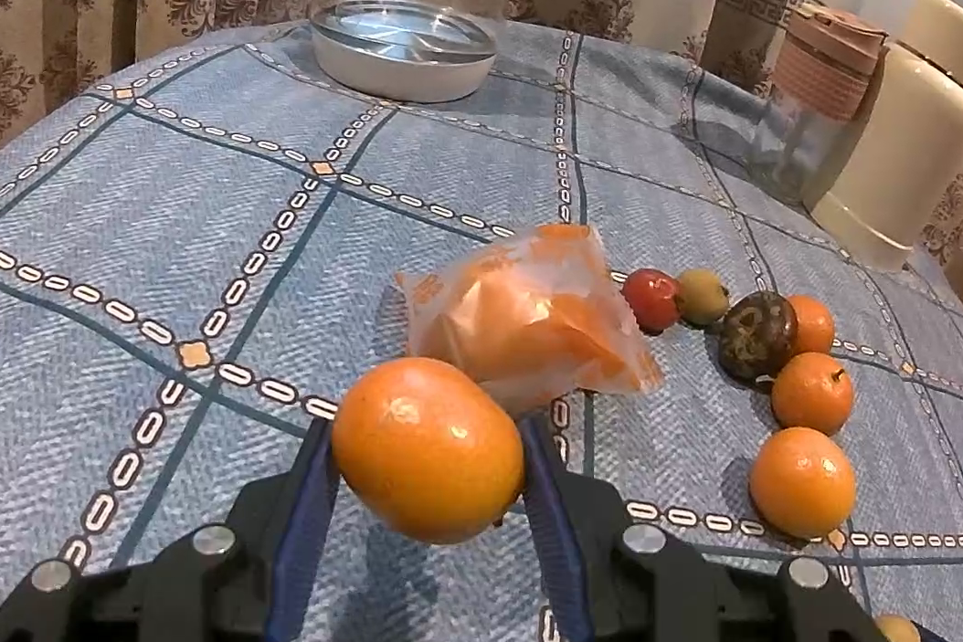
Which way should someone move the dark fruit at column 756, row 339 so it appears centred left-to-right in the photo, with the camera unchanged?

left

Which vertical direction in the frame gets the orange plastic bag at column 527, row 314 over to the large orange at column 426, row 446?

down

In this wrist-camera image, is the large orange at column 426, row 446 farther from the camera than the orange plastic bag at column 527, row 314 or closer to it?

closer

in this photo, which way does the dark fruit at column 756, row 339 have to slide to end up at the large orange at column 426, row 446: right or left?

left

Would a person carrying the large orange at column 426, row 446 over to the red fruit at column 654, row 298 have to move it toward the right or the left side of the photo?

right

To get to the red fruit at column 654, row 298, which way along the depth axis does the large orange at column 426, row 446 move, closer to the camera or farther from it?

farther

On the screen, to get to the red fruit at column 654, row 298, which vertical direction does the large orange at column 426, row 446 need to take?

up

